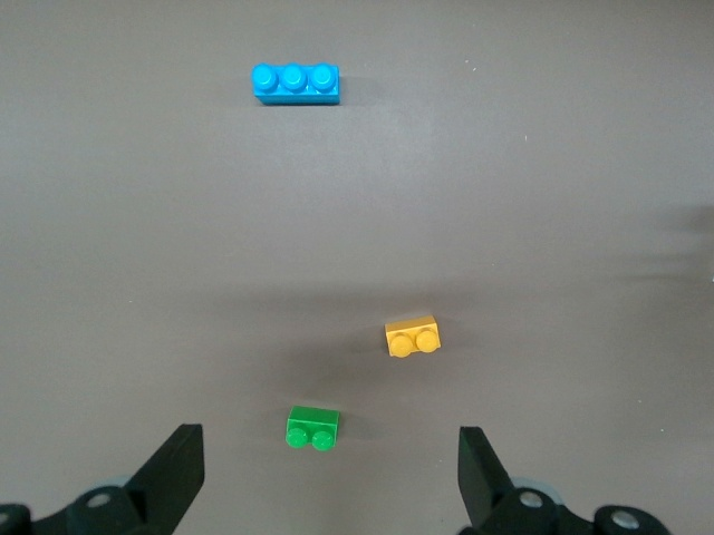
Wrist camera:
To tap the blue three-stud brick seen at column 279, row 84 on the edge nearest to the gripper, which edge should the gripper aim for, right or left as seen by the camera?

right

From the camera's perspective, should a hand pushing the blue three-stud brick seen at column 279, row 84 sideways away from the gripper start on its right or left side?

right

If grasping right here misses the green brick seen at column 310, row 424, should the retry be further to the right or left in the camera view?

left

